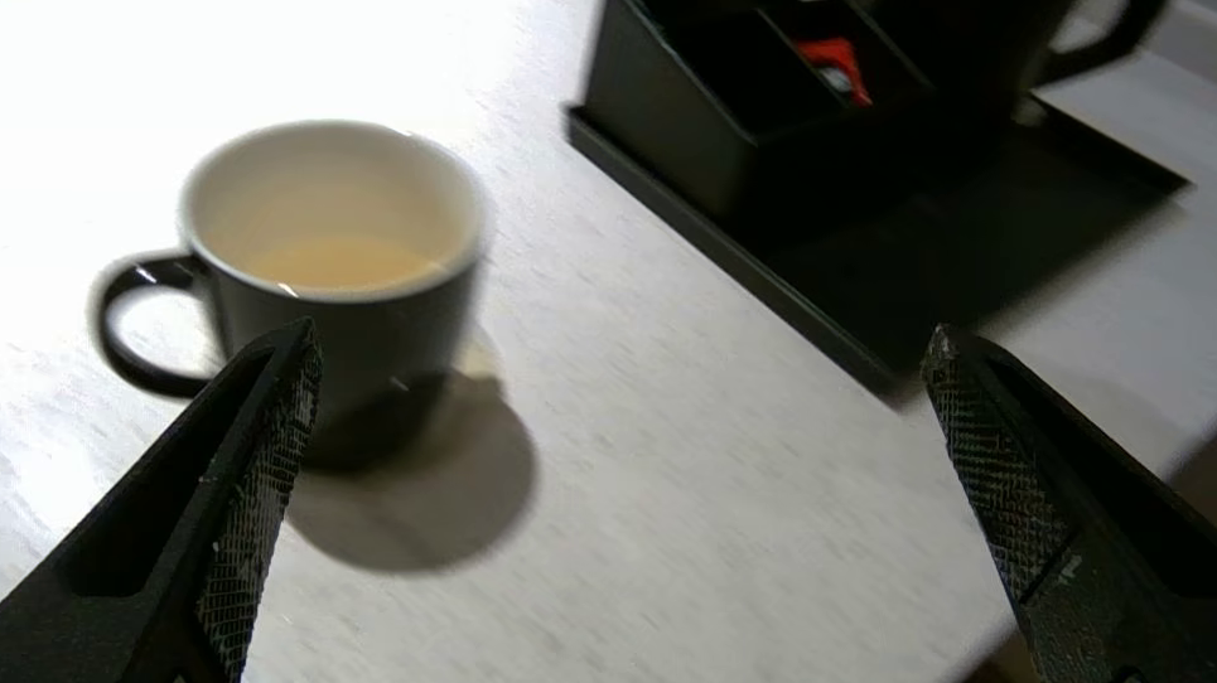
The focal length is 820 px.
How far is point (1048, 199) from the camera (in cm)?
50.4
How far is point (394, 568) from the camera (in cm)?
27.2
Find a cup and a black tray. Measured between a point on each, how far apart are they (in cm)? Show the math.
Cup: at (334, 208), depth ≈ 28.2 cm
Black tray: at (906, 265), depth ≈ 43.2 cm
Gap across the image ≈ 26.1 cm
Depth gap = 43.2 - 28.2 = 15.0 cm
Straight-line distance = √(gap across the image² + depth gap²) = √(26.1² + 15.0²) = 30.1 cm
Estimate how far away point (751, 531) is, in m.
0.308
